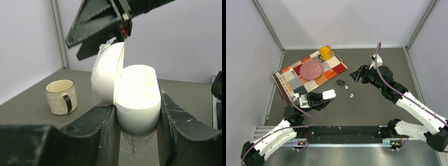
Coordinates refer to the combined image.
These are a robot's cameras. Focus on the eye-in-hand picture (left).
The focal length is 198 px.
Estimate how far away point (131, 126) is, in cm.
10.1
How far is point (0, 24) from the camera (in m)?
0.703
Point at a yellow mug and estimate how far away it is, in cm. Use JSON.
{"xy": [61, 97], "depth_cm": 59.0}
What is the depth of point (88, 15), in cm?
26.1
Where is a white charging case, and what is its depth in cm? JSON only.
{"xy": [136, 97], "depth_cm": 10.5}
